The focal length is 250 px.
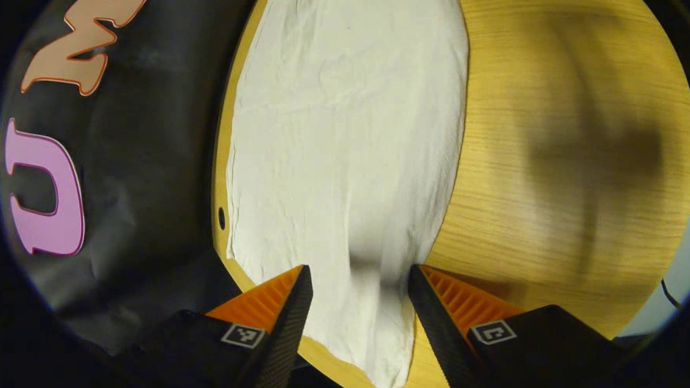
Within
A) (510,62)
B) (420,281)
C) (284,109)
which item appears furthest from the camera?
(284,109)

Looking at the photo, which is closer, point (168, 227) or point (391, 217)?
point (391, 217)

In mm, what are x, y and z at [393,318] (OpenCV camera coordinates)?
(28, 91, 138)

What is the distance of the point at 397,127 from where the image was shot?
12.8 centimetres

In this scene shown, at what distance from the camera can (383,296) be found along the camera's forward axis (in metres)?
0.14

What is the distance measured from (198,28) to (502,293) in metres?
0.64

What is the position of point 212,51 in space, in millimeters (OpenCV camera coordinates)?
(-298, -335, 400)

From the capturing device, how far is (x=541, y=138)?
0.245 ft

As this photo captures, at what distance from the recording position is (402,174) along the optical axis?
12.8 cm

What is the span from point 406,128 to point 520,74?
0.07m

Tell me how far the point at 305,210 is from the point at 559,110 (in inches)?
7.24

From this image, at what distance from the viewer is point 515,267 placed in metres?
0.09

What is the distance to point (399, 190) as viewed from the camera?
0.13 metres

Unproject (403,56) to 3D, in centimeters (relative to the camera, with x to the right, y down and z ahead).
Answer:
(3.2, -8.8, 11.8)

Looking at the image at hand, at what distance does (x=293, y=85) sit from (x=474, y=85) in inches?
6.46

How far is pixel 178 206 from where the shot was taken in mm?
445

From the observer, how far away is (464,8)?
0.08m

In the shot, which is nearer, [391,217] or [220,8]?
[391,217]

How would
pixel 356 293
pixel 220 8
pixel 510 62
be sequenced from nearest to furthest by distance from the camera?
1. pixel 510 62
2. pixel 356 293
3. pixel 220 8

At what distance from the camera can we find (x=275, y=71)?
23.6cm

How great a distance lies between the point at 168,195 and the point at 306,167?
406mm

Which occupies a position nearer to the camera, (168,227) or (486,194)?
(486,194)
